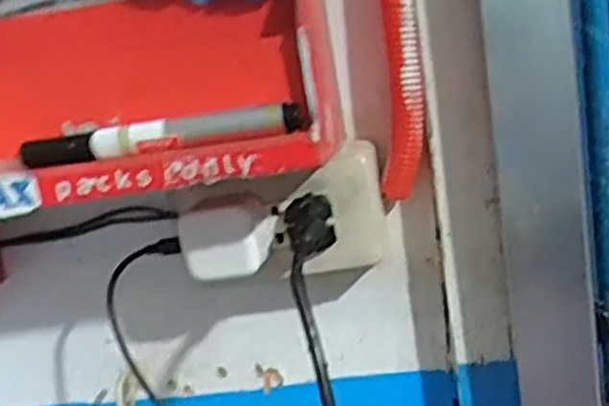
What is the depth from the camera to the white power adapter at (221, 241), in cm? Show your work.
Opposite edges: (178, 236), (274, 236)
True size parallel to the image plane ~ 5.6 cm
Apparent size = 274 - 178 = 96 px
Focal length ~ 760 px
Distance from the camera = focal length * true size / apparent size = 760 * 5.6 / 96 = 44.3 cm
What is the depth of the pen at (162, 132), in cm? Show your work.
Opposite edges: (19, 155), (302, 114)
True size parallel to the image plane ~ 14.1 cm
Apparent size = sqrt((302 - 19)**2 + (155 - 114)**2) = 286 px
Distance from the camera = focal length * true size / apparent size = 760 * 14.1 / 286 = 37.5 cm
